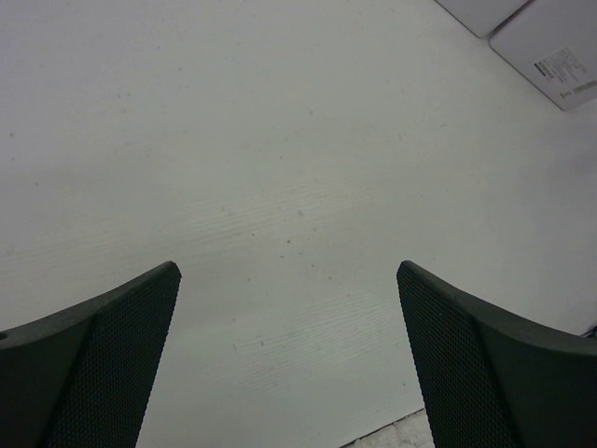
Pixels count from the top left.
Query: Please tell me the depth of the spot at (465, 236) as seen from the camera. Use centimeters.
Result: 39.4 cm
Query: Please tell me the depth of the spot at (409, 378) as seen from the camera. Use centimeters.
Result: 34.8 cm
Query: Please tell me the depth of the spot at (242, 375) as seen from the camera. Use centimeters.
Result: 30.6 cm
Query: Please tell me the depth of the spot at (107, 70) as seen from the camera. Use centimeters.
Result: 31.7 cm
